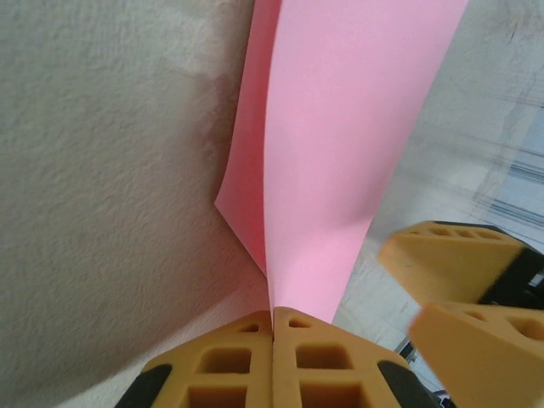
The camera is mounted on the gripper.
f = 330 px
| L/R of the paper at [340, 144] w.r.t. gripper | right |
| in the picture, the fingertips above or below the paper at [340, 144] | below |
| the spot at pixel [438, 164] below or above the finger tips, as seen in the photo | above |
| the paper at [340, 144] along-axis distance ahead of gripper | 1.6 in |
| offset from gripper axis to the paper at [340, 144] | right 0.9 in, up 1.6 in |
